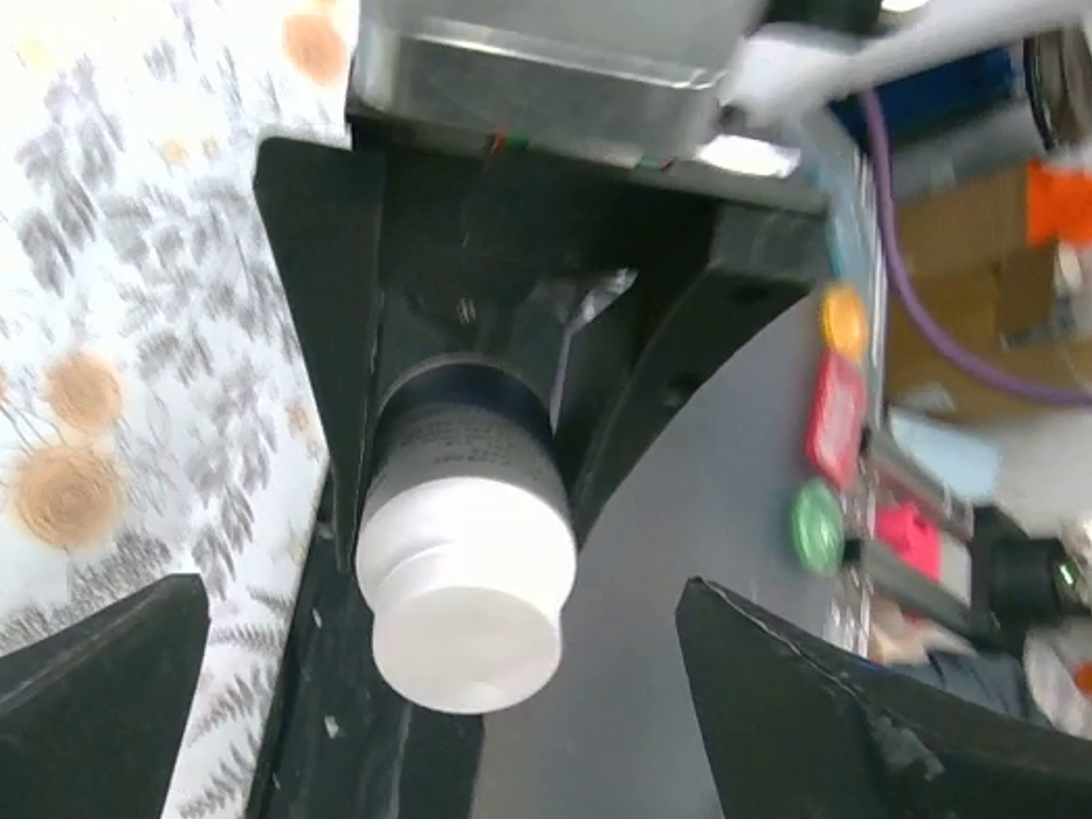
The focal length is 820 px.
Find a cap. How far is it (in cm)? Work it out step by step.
Pixel: (815, 511)
Edges: (811, 480), (823, 573)
Apparent size = √((823 - 811)² + (573 - 480)²) = 94 px
Actual size ≈ 8.0 cm
Depth = focal length · actual size / apparent size = 820 · 8.0 / 94 = 69.8 cm
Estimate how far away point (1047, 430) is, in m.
2.03
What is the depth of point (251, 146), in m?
0.39
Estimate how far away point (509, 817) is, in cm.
45.5
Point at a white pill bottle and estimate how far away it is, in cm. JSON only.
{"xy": [463, 547], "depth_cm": 16.1}
